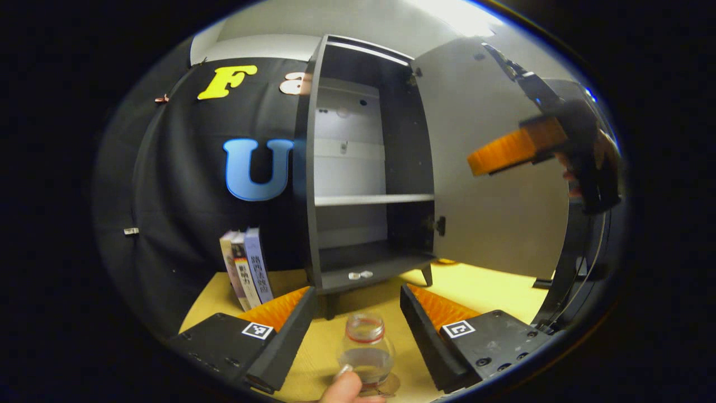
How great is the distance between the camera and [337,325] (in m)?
0.337

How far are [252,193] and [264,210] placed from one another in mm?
94

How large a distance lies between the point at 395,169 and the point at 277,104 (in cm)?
66.6

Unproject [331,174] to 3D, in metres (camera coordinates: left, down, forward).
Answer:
(0.087, -0.120, 0.640)

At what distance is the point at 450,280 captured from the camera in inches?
19.73

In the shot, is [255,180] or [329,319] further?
[255,180]

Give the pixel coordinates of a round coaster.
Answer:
(391, 384)

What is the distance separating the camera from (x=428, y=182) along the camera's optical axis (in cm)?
51.3

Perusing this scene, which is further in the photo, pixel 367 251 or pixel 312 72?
pixel 367 251

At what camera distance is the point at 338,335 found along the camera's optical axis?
0.974ft

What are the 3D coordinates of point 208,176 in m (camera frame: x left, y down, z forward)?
(0.618, -0.130, 0.553)

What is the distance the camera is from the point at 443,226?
46.2 cm

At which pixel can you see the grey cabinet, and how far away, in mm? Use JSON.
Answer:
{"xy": [363, 168], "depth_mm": 693}

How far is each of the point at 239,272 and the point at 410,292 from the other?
37.0cm

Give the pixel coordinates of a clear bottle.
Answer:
(365, 358)

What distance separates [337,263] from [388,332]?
0.270 meters

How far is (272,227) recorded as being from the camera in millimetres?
685

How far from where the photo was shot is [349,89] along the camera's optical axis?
0.659m

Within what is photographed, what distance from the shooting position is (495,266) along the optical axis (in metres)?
0.298

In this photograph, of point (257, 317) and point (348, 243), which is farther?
point (348, 243)
